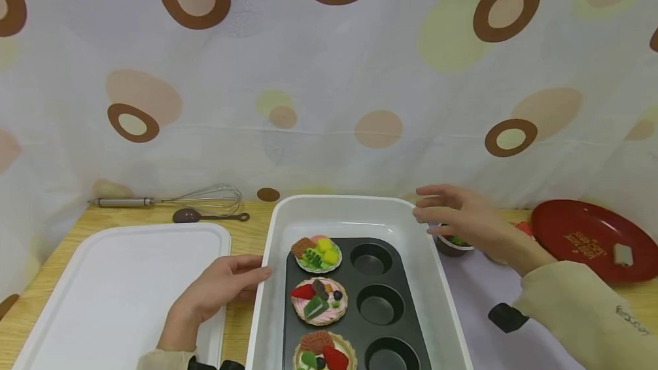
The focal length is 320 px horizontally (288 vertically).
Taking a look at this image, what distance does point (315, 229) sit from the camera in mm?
568

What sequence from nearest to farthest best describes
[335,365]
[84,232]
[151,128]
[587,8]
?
[335,365]
[587,8]
[151,128]
[84,232]

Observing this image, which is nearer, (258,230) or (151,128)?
(151,128)

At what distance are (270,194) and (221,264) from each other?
22.6 cm

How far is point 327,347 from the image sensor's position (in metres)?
0.350

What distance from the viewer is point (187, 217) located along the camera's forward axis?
1.917 feet

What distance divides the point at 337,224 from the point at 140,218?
363 millimetres

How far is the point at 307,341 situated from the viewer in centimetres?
36.6

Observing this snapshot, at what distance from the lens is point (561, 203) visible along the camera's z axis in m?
0.604

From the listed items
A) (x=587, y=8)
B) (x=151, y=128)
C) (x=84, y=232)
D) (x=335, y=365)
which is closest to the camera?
(x=335, y=365)

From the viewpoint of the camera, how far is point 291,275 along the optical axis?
472 mm

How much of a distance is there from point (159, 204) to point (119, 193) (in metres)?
0.107

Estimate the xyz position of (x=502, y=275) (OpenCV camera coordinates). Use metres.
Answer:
(0.277, 0.162, 0.517)

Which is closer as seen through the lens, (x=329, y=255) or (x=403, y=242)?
(x=329, y=255)

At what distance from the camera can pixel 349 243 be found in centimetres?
53.5

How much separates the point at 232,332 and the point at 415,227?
1.129 feet

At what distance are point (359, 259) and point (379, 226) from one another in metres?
0.084

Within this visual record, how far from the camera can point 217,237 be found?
1.773ft

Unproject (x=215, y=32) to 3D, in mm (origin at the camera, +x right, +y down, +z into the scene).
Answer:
(-137, -204, 402)

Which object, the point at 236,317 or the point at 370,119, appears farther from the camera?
the point at 370,119

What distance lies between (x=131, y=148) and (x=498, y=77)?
22.12 inches

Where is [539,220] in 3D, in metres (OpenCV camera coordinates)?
(0.384, 0.072, 0.600)

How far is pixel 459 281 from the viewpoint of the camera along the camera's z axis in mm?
508
